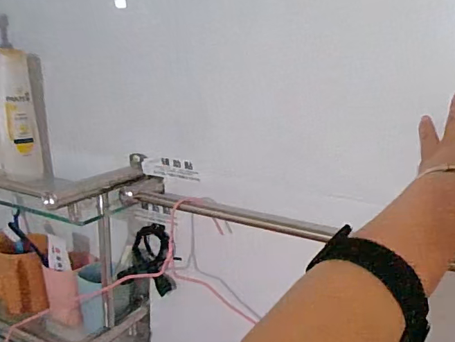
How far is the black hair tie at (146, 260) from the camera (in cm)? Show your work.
Edges: (161, 224), (161, 297)
True span: about 10.4 cm
Apparent span = 297 - 224 = 73 px
Focal length: about 450 px
Depth = focal length * true span / apparent span = 450 * 10.4 / 73 = 64.1 cm
